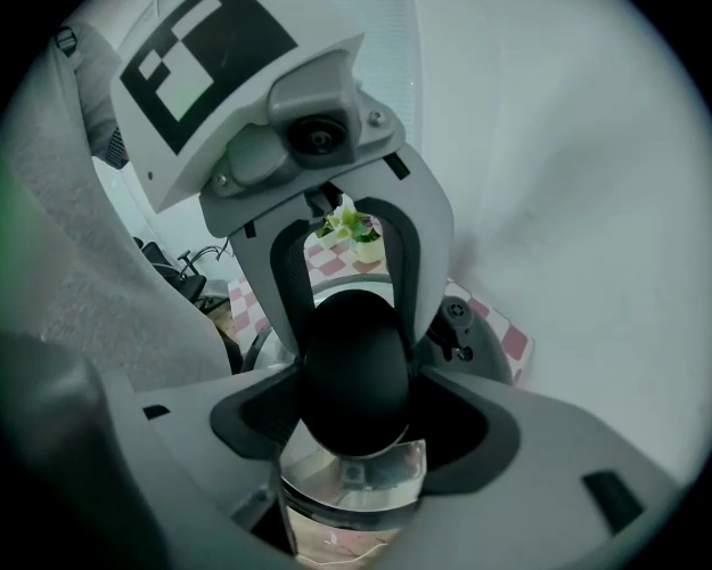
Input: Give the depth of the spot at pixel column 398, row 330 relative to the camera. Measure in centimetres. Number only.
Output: 10.1
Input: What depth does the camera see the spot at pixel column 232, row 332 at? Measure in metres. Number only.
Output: 1.312
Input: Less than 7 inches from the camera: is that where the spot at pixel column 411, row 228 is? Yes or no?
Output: yes
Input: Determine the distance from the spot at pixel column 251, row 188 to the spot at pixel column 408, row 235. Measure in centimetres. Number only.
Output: 9.0
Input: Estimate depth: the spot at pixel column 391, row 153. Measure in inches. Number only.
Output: 3.0
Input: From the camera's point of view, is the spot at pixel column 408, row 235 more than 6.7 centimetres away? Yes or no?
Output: yes
